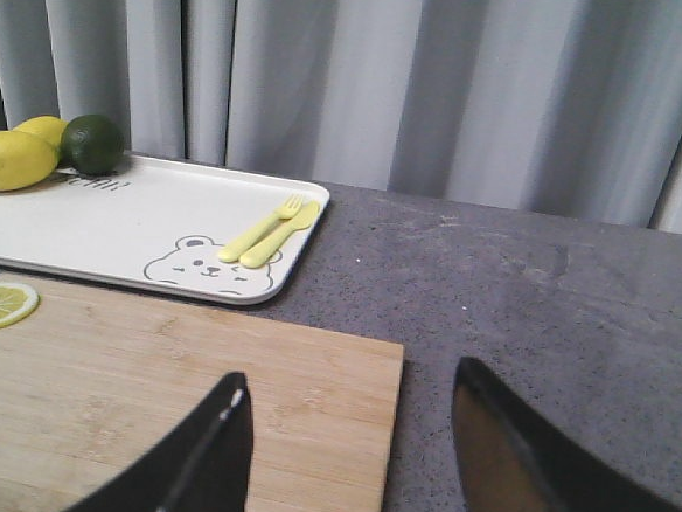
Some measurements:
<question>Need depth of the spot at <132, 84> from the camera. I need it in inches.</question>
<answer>29.8 inches</answer>
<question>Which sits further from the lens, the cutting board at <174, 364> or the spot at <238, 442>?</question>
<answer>the cutting board at <174, 364></answer>
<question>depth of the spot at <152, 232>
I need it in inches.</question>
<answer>22.7 inches</answer>
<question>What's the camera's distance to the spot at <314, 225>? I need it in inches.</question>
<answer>24.1 inches</answer>
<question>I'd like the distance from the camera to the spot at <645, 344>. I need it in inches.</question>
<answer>19.0 inches</answer>
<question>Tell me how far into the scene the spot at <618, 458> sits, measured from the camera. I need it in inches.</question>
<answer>14.5 inches</answer>
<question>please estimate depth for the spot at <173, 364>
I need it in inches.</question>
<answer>15.3 inches</answer>
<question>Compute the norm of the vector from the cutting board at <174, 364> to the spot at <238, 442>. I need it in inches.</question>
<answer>12.2 inches</answer>
